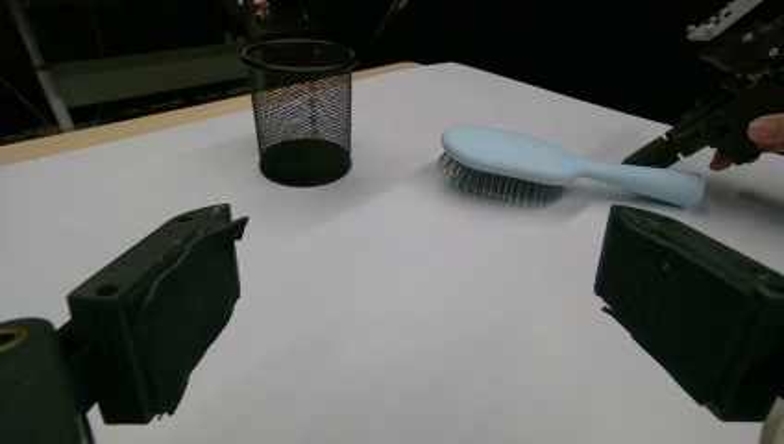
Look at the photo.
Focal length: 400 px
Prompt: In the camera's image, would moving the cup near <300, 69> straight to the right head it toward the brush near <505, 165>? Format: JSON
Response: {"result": "yes"}

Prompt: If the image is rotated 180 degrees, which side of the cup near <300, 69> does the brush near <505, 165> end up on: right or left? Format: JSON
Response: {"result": "left"}

